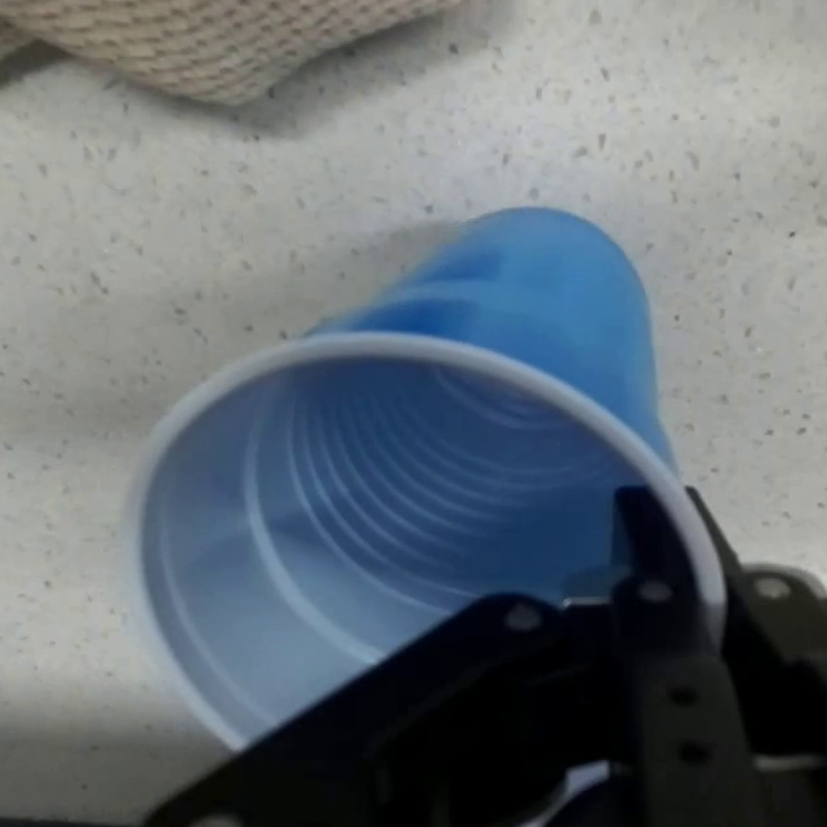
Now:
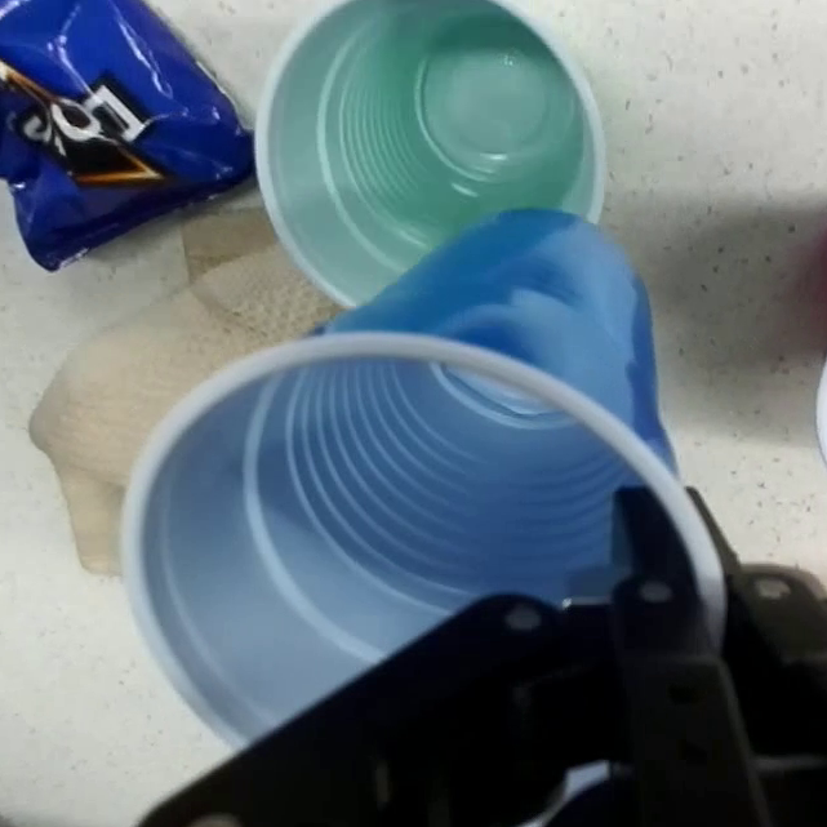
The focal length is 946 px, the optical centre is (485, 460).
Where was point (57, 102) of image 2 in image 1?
out of view
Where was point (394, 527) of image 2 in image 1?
moved
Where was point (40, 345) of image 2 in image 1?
out of view
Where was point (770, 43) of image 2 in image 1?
out of view
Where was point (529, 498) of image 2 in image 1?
moved
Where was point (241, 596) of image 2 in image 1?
moved
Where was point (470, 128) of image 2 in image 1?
out of view
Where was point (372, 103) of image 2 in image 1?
out of view
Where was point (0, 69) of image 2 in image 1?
out of view
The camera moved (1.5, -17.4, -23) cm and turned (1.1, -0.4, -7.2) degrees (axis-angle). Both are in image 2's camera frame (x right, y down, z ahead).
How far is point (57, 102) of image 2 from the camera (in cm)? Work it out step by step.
Same point in image 1: out of view, so can't triangulate
Depth by eye ≈ 32.3 cm
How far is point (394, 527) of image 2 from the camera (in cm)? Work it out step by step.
Same point in image 1: it moved, so can't triangulate
Depth by eye ≈ 20.7 cm
